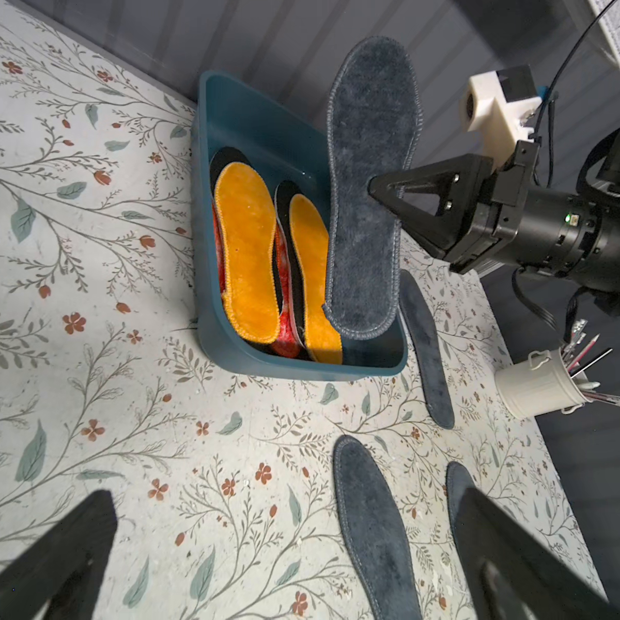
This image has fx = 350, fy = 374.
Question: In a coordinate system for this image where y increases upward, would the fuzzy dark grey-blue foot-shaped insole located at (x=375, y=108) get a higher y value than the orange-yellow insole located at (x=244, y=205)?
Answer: yes

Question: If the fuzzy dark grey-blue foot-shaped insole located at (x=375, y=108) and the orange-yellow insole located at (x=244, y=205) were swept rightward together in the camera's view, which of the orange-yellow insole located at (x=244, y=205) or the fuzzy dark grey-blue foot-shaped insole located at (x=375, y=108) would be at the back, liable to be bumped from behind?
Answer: the orange-yellow insole

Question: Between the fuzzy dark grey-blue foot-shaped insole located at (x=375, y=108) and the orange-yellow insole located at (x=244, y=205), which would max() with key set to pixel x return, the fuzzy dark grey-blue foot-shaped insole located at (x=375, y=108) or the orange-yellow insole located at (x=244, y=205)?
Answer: the fuzzy dark grey-blue foot-shaped insole

